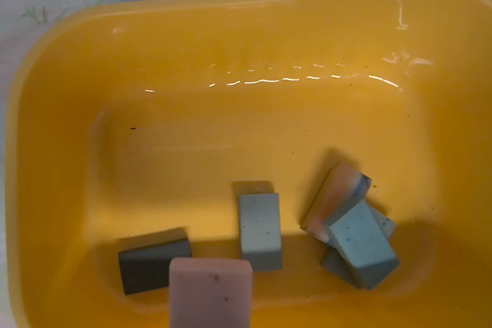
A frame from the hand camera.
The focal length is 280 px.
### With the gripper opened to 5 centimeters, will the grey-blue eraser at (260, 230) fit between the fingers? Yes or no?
Yes.

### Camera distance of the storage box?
Approximately 15.4 centimeters.

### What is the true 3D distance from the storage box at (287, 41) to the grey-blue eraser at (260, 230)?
Approximately 10.1 centimeters.

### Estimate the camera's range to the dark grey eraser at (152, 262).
Approximately 17.5 centimeters.

